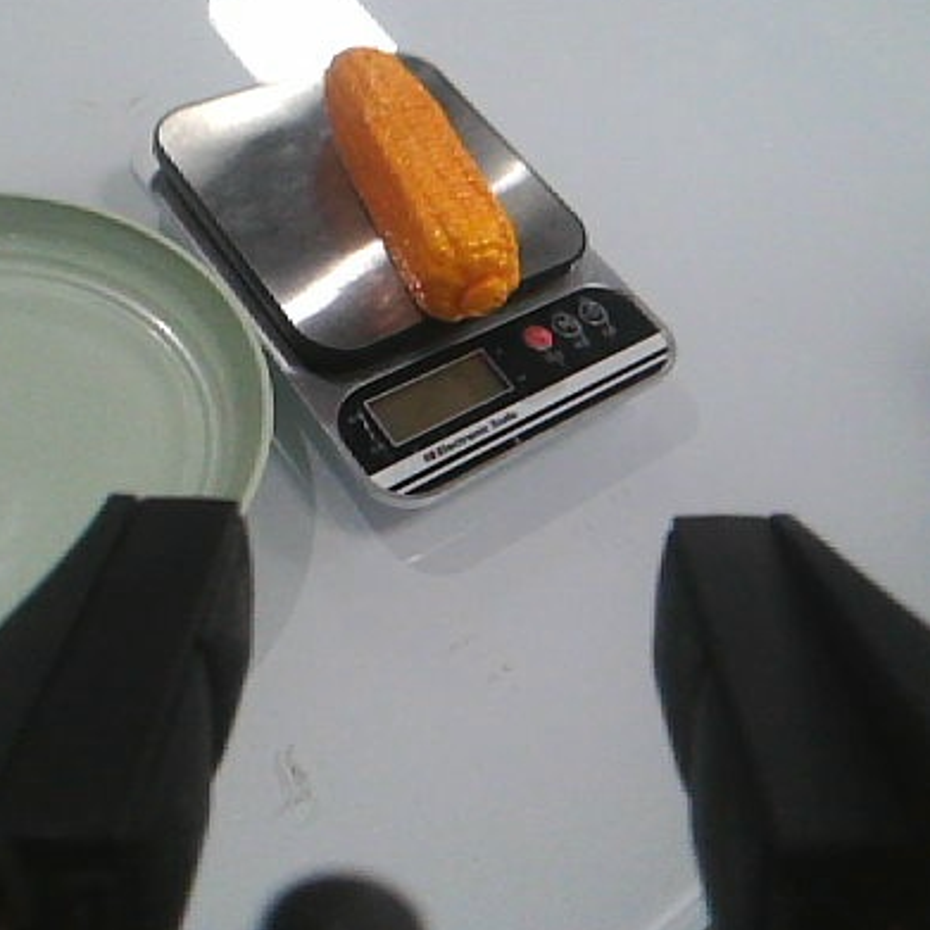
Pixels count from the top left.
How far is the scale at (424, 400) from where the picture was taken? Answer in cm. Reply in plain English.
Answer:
42 centimeters, roughly.
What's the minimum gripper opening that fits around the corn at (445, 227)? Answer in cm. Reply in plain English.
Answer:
4 centimeters
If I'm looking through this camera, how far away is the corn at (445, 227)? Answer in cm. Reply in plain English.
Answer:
41 centimeters or so.
